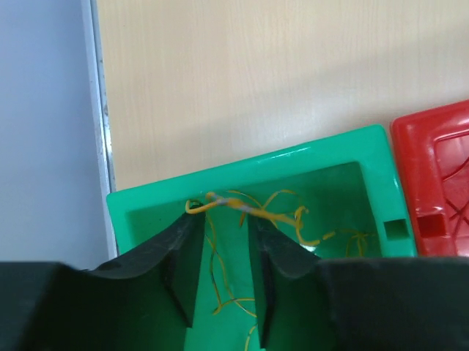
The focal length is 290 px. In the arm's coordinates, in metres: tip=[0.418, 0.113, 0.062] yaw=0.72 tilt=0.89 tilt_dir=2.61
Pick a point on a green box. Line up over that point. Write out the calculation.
Green box: at (342, 175)
Where the gripper would land: (251, 200)
Offset right in the picture ≈ 0.056 m
Offset up in the picture ≈ 0.017 m
Picture right, in the arm's axes = (cos(yaw), sin(yaw)) = (cos(0.72), sin(0.72)) = (0.752, 0.659)
Picture up, in the arm's axes = (-sin(yaw), cos(yaw)) = (-0.659, 0.752)
Move = offset right · picture right + offset up · picture up = 0.056 · (0.752, 0.659) + 0.017 · (-0.659, 0.752) = (0.031, 0.050) m
Target = tip + move = (0.418, 0.113) + (0.031, 0.050) = (0.449, 0.163) m
Length of the move = √(0.031² + 0.050²) = 0.059 m
Lined up already (within 0.02 m)? 0.059 ≥ 0.02, so no
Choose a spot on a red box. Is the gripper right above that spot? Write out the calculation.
Red box: at (430, 139)
Where the gripper would land: (251, 200)
Offset right in the picture ≈ 0.082 m
Offset up in the picture ≈ 0.032 m
Picture right, in the arm's axes = (cos(yaw), sin(yaw)) = (cos(0.72), sin(0.72)) = (0.752, 0.659)
Picture up, in the arm's axes = (-sin(yaw), cos(yaw)) = (-0.659, 0.752)
Move = offset right · picture right + offset up · picture up = 0.082 · (0.752, 0.659) + 0.032 · (-0.659, 0.752) = (0.041, 0.078) m
Target = tip + move = (0.418, 0.113) + (0.041, 0.078) = (0.459, 0.191) m
Length of the move = √(0.041² + 0.078²) = 0.088 m
Lined up (within 0.02 m)? 0.088 ≥ 0.02, so no
